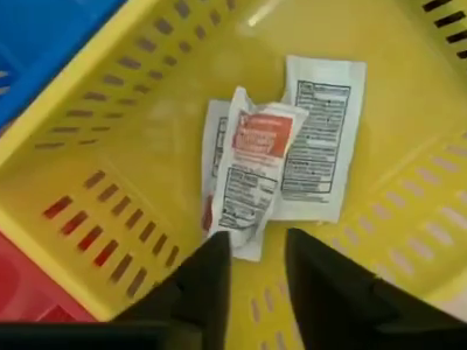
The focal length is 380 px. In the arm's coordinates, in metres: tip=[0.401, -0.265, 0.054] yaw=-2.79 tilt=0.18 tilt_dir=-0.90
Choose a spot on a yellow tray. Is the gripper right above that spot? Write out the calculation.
Yellow tray: pixel (430, 236)
Where the gripper would land: (252, 212)
Offset right in the image ≈ 0.055 m
Offset up in the image ≈ -0.001 m
Image right, in the arm's axes = (cos(yaw), sin(yaw)) = (cos(-2.79), sin(-2.79)) = (-0.939, -0.344)
Image up, in the arm's axes = (-sin(yaw), cos(yaw)) = (0.344, -0.939)
Move = offset right × image right + offset up × image up = 0.055 × (-0.939, -0.344) + (-0.001) × (0.344, -0.939) = (-0.052, -0.018) m
New position = tip + move = (0.401, -0.265) + (-0.052, -0.018) = (0.349, -0.283) m
Distance to move = √((-0.052)² + (-0.018)²) = 0.055 m
Lined up (within 0.02 m)? 0.055 ≥ 0.02, so no
